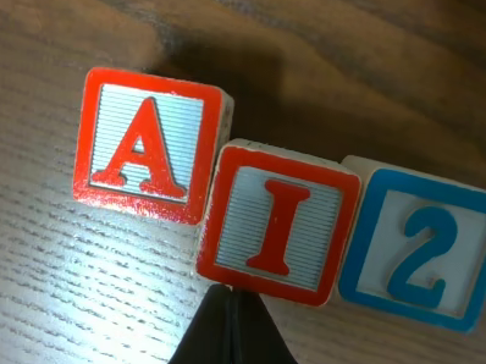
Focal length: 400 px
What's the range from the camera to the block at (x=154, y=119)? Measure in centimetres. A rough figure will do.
8

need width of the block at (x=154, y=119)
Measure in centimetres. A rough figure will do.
3

